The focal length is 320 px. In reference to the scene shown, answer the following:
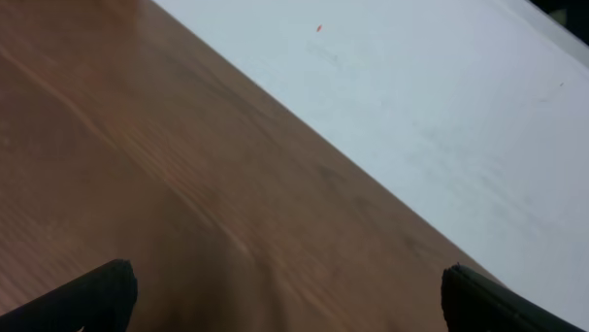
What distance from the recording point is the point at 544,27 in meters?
0.446

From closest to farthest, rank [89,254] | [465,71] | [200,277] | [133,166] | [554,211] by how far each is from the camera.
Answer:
[89,254]
[200,277]
[133,166]
[465,71]
[554,211]

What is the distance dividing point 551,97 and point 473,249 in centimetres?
31.9

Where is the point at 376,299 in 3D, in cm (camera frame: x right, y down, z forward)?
(11.2, 18.5, 43.4)

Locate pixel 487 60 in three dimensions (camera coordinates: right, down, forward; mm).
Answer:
(298, -162, 487)

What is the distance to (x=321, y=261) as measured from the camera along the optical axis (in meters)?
0.428

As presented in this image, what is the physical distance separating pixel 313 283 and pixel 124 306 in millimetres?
333

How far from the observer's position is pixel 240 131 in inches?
20.61

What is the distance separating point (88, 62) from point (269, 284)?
0.399 metres

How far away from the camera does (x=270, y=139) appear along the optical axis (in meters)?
0.554

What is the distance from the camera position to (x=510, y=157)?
535mm

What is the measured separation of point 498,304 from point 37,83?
490mm

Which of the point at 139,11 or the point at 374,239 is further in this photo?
the point at 139,11

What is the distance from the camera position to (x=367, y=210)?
1.850 ft

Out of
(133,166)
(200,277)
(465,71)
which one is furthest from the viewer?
(465,71)

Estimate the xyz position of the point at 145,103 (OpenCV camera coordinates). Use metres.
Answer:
(-0.217, -0.091, 0.453)

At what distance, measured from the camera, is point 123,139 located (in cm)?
39.1

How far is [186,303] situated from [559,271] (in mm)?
680

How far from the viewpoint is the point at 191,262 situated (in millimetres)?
331

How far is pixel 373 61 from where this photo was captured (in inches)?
21.49

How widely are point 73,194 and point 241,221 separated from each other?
184 mm

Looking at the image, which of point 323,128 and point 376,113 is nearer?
point 376,113

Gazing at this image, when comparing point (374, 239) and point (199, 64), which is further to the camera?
point (199, 64)
